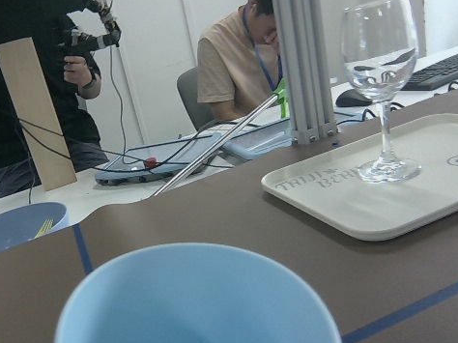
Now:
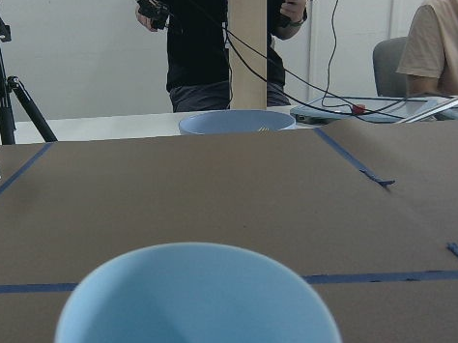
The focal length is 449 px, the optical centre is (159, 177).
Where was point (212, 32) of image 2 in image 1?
[10, 109]
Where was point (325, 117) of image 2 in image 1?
[124, 177]
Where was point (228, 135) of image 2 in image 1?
out of view
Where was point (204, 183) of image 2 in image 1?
out of view
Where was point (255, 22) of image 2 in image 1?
[37, 99]
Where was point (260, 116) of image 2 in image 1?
[41, 210]
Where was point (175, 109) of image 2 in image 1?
out of view
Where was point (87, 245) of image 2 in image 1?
out of view
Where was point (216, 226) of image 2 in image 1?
out of view
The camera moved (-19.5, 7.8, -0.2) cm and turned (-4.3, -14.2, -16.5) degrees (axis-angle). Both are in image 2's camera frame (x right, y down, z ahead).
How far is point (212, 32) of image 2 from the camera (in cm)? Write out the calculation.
Match in image 1: (10, 109)
Lens distortion: small
Corrected for the turn = (10, 109) rotated by (4.3, 14.2, 16.5) degrees = (153, 55)
Disparity in x = 153 - 212 = -59 px
Pixels from centre = 153 - 159 = -6 px
Depth = (focal length * move right - pixels from centre * move ahead) / disparity = (449 * (-19.5) - (-6) * (-0.2)) / (-59) = (-8755.5 - 1.2) / (-59) = -8756.7 / (-59) = 148.4 cm
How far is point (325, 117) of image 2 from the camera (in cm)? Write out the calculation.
Match in image 1: (124, 177)
Lens distortion: small
Corrected for the turn = (124, 177) rotated by (4.3, 14.2, 16.5) degrees = (241, 149)
Disparity in x = 241 - 325 = -84 px
Pixels from centre = 241 - 159 = 82 px
Depth = (focal length * move right - pixels from centre * move ahead) / disparity = (449 * (-19.5) - 82 * (-0.2)) / (-84) = (-8755.5 - (-16.4)) / (-84) = -8739.1 / (-84) = 104.0 cm
